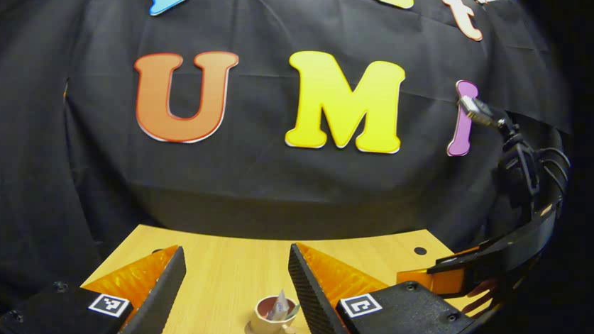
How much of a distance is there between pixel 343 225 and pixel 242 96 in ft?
1.814

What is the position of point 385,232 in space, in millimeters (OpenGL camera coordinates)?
(341, -271, -775)

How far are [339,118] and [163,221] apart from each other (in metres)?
0.656

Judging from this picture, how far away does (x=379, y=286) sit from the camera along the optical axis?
0.307ft

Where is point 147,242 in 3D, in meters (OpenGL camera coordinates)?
(-0.442, -0.277, -0.551)

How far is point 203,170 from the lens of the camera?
1.966 feet

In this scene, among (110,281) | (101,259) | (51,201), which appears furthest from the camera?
(101,259)

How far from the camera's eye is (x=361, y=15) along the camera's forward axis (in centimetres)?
54.2

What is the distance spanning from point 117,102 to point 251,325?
2.487 ft

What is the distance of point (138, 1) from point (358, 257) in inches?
46.96

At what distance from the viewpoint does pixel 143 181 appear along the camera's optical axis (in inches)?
22.62

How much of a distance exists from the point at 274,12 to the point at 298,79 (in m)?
0.245

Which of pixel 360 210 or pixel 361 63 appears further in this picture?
pixel 360 210

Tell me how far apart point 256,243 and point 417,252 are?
0.583 meters

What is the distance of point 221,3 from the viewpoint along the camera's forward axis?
0.476 meters

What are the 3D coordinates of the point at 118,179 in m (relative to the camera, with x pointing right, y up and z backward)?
(-0.560, -0.054, -0.557)

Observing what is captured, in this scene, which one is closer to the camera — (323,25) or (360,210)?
(323,25)

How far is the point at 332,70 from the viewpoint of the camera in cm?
57.0

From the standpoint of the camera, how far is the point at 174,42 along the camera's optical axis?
49.2cm

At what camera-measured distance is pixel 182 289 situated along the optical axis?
1.375 ft

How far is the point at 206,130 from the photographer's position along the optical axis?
575 mm

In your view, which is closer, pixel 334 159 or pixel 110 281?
pixel 110 281

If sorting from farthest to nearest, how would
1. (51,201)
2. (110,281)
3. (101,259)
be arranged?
(101,259) > (51,201) > (110,281)
